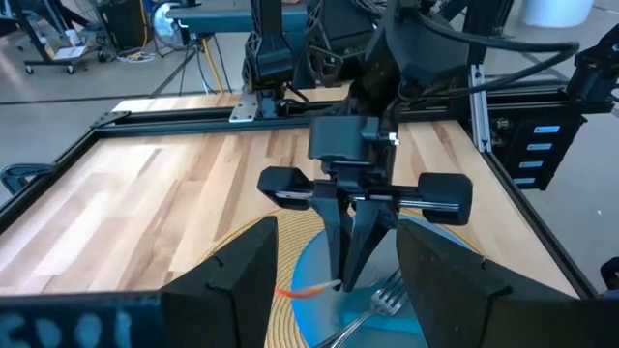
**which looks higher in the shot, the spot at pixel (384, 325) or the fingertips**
the fingertips

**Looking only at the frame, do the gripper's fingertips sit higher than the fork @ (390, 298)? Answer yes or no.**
yes

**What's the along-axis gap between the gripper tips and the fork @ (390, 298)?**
roughly 15.5 centimetres

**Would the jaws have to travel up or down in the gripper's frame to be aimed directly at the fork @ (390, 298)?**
down

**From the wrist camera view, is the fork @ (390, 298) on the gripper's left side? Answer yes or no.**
no

